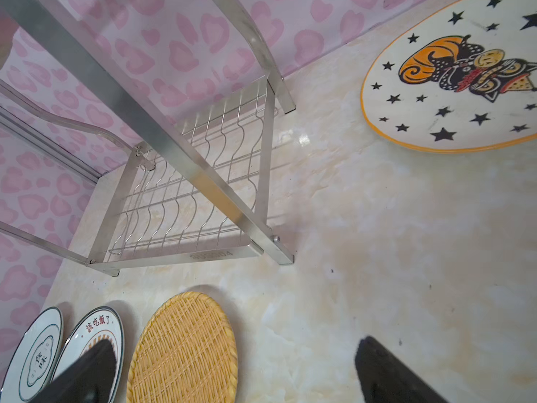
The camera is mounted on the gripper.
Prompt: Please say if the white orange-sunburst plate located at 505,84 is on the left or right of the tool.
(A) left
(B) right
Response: B

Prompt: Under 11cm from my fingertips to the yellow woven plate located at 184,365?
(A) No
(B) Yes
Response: A

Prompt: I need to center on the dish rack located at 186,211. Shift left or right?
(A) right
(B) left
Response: B

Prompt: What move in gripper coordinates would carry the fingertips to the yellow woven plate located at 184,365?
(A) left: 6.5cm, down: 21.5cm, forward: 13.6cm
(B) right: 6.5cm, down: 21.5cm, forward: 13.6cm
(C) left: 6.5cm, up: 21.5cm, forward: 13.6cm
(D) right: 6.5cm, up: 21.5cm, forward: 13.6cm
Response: A

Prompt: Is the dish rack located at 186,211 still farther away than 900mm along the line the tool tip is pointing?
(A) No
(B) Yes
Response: A

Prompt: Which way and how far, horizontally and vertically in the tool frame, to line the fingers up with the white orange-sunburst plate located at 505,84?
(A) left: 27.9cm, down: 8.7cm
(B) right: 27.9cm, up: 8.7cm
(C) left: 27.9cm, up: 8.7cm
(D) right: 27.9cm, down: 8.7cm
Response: B

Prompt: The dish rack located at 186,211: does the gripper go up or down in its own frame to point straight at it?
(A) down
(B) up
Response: A

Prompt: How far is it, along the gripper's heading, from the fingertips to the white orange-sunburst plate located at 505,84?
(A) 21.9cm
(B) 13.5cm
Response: A

